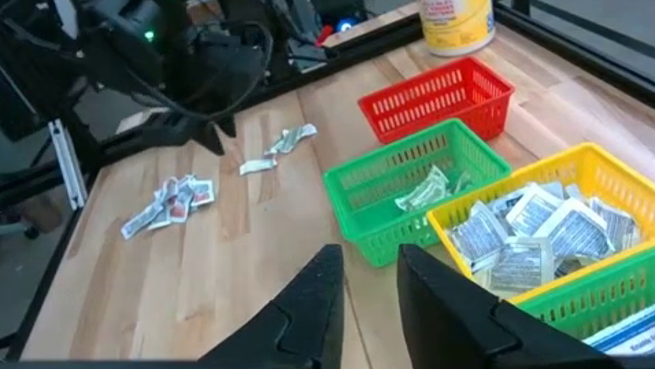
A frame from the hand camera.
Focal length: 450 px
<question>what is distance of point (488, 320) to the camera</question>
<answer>7.0 cm</answer>
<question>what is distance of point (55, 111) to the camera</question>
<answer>73.2 cm</answer>
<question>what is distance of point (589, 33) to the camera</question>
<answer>227.4 cm</answer>
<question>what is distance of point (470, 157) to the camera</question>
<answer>43.3 cm</answer>
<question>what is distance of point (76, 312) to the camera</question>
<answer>51.1 cm</answer>
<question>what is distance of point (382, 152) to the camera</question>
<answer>45.7 cm</answer>
